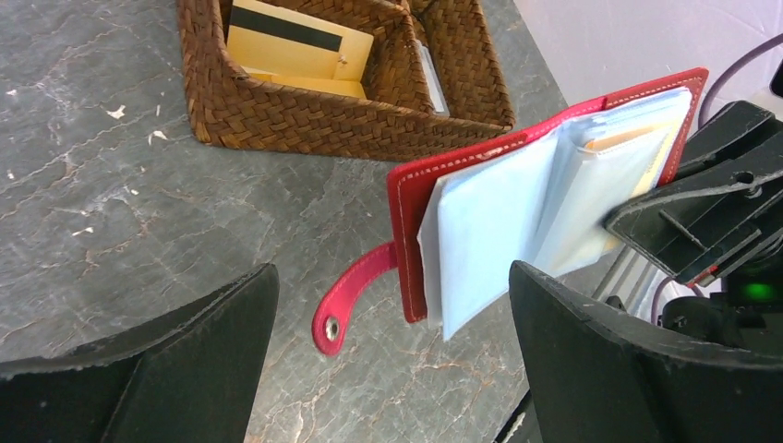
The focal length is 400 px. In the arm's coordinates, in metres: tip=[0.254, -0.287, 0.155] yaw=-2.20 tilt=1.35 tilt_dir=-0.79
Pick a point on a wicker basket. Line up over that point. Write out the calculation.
Wicker basket: pixel (251, 114)
Where the gripper would land: (354, 288)
Error right in the picture ~ -0.040 m
Error up in the picture ~ 0.117 m
Picture right, in the arm's axes = (cos(yaw), sin(yaw)) = (cos(-2.20), sin(-2.20)) = (-0.589, -0.808)
Picture up, in the arm's axes = (-sin(yaw), cos(yaw)) = (0.808, -0.589)
Move = error right * picture right + error up * picture up = -0.040 * (-0.589, -0.808) + 0.117 * (0.808, -0.589) = (0.118, -0.037) m
Target = tip + move = (0.254, -0.287) + (0.118, -0.037) = (0.372, -0.324) m
Distance to move = sqrt(0.118**2 + (-0.037)**2) = 0.124 m
Lined up before moving (within 0.02 m)? 0.124 >= 0.02, so no
